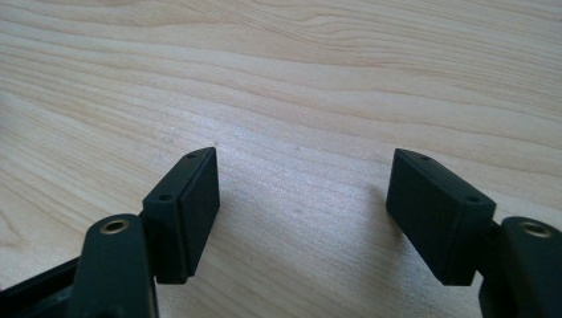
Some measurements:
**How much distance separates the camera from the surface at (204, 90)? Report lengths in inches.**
It's 5.3 inches away.

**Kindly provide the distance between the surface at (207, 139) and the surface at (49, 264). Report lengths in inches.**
About 2.7 inches apart.

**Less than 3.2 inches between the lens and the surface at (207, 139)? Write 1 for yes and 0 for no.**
0

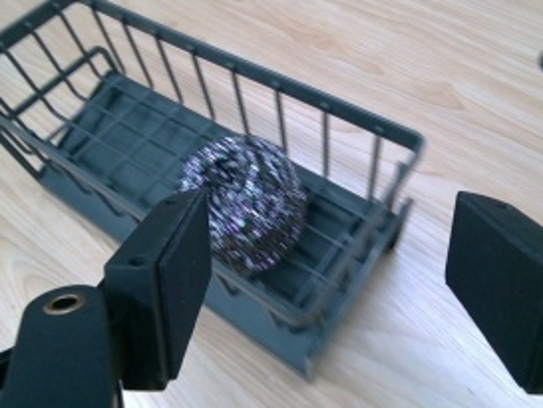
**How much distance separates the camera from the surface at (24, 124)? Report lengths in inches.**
It's 13.9 inches away.

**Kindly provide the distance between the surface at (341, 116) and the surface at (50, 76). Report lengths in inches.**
About 11.8 inches apart.

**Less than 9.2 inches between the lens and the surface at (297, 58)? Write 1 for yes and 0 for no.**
0

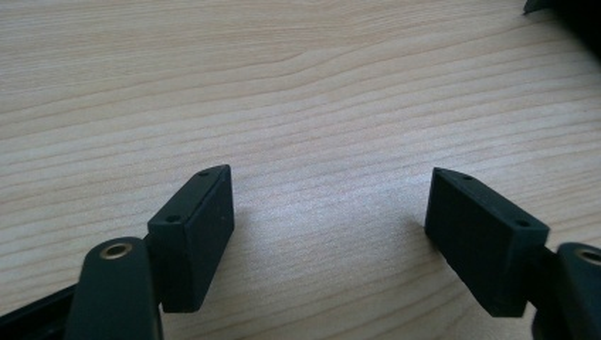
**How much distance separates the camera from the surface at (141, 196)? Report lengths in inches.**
It's 4.5 inches away.

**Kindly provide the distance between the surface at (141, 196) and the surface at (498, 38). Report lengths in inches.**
About 7.2 inches apart.

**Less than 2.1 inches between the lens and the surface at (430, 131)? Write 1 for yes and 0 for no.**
0

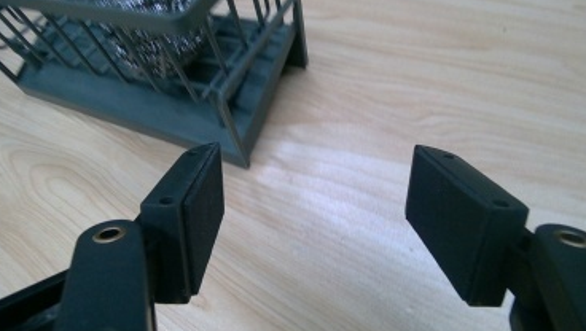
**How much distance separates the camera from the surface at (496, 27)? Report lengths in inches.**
It's 9.7 inches away.

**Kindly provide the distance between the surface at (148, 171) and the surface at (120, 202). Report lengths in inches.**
About 1.0 inches apart.

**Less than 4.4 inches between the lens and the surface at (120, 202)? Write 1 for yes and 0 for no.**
0

